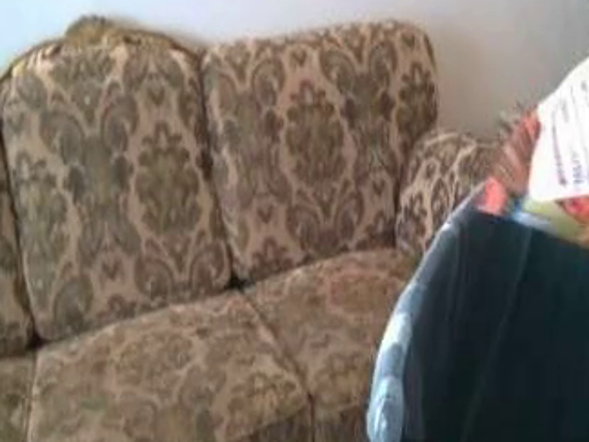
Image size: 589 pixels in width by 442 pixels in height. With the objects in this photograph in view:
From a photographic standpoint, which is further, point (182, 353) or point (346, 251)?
point (346, 251)

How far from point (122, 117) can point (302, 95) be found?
0.512 meters

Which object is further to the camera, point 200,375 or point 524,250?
point 200,375

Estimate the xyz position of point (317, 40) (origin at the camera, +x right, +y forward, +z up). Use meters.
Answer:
(0.074, 1.838, 0.413)

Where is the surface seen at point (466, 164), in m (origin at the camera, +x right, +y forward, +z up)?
(0.502, 1.692, 0.124)

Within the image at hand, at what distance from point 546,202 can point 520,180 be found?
14 millimetres

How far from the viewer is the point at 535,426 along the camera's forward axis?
0.287 metres

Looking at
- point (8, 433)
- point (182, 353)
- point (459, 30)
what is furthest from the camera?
point (459, 30)

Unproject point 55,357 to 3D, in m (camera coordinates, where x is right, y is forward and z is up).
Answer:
(-0.603, 1.552, -0.262)

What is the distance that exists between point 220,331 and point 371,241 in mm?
594

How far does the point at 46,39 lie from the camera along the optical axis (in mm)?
1841

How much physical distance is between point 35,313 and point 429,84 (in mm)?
1283

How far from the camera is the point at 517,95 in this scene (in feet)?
7.887

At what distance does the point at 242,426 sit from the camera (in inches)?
46.62

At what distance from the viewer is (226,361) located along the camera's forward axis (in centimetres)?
136.5

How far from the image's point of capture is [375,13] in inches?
85.27

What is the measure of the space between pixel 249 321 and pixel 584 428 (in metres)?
1.317

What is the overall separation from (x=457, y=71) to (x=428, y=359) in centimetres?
220.0

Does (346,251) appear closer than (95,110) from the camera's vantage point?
No

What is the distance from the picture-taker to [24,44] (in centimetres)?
184.0

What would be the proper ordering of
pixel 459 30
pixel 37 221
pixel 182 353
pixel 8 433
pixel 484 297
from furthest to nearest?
pixel 459 30
pixel 37 221
pixel 182 353
pixel 8 433
pixel 484 297

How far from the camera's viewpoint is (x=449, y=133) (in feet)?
6.176

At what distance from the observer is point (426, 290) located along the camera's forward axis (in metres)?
0.246
